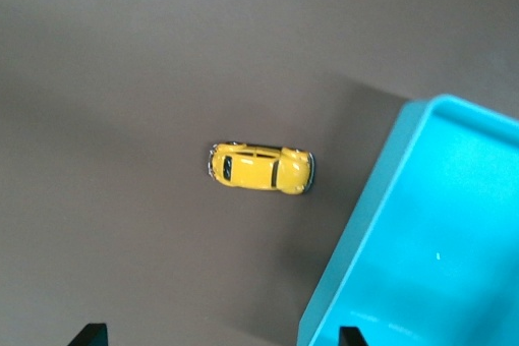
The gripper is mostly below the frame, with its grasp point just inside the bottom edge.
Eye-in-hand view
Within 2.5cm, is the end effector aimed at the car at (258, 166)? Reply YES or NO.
NO.
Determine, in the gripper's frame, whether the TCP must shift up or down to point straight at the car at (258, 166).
Move the gripper up.
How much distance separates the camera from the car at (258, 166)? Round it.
The camera is 41cm from the car at (258, 166).
